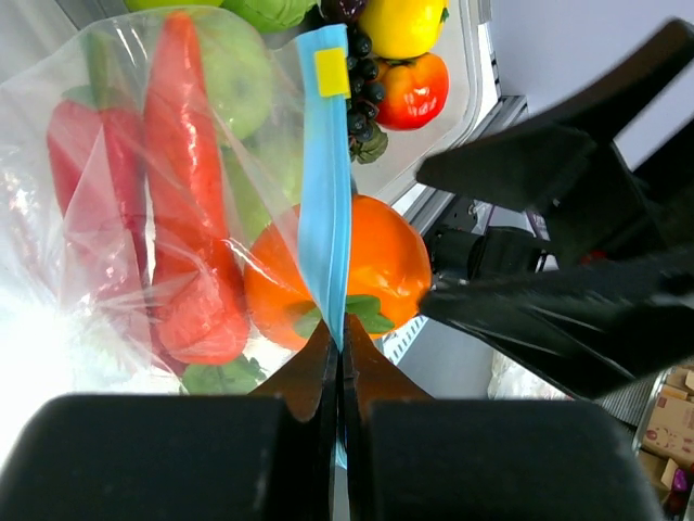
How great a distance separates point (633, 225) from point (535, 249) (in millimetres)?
300

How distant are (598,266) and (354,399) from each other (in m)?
0.107

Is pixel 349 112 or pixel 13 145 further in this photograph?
pixel 349 112

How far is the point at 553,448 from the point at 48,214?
0.256 m

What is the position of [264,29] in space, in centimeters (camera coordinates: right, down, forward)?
(-5.5, -15.3, 27.4)

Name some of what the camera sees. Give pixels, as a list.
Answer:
- clear thin plastic zip-top bag (65, 240)
- light-blue press-seal zipper strip (323, 207)

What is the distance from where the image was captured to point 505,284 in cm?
14.8

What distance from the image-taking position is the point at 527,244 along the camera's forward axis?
0.468 metres

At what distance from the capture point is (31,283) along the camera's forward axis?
226 millimetres

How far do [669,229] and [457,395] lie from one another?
2.077 ft

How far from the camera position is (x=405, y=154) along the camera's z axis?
48.8cm

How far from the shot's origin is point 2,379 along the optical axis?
9.48 inches

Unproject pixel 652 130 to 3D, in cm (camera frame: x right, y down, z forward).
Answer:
(43.8, -19.3, 60.2)

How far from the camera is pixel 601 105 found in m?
0.180

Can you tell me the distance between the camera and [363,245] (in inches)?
6.45

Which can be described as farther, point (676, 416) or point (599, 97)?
point (676, 416)

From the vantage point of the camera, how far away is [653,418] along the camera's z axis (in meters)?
3.176

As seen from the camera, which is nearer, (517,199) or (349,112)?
(517,199)
